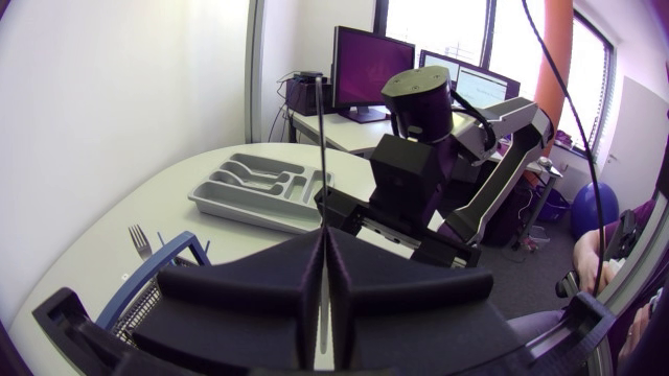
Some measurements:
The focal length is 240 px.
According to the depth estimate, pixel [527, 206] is 1.22 meters from the camera.
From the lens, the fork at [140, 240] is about 0.27 meters away.
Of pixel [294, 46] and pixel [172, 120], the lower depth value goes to pixel [172, 120].
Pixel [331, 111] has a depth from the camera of 1.49 meters.
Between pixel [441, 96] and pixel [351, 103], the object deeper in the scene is pixel [351, 103].
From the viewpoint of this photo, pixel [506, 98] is 1.41 meters away.
